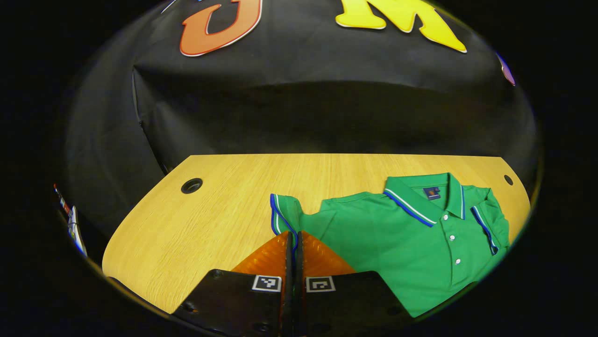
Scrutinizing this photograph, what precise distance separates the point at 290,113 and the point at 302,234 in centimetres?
29.4

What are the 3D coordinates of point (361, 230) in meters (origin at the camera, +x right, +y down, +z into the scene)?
(0.077, 0.084, 0.157)

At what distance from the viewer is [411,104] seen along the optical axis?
0.777ft

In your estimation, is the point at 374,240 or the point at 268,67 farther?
the point at 268,67

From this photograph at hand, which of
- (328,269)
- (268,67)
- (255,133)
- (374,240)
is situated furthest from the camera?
(255,133)

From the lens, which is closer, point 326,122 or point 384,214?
point 384,214

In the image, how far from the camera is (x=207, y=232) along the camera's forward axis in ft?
0.63

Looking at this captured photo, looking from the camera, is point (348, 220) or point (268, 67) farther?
point (268, 67)

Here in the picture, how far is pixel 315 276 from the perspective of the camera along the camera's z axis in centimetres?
6.1

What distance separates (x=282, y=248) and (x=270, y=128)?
0.32 m

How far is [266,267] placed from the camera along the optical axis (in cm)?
7.0

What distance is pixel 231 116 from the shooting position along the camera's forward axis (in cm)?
34.6

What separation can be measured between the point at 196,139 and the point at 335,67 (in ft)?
1.53

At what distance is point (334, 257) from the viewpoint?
0.08m

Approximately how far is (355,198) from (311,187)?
83 millimetres

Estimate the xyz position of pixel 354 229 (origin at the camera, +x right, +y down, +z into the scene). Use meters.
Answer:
(0.069, 0.082, 0.161)

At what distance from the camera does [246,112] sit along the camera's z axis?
0.34m

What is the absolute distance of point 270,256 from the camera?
83 mm

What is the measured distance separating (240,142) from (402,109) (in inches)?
16.73

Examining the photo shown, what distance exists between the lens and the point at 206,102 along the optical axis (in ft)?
1.05

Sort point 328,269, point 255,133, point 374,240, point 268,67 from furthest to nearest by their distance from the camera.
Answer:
point 255,133
point 268,67
point 374,240
point 328,269

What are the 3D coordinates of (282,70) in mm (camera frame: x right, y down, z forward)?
(-31, -236, 247)

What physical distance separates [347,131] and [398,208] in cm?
22.9
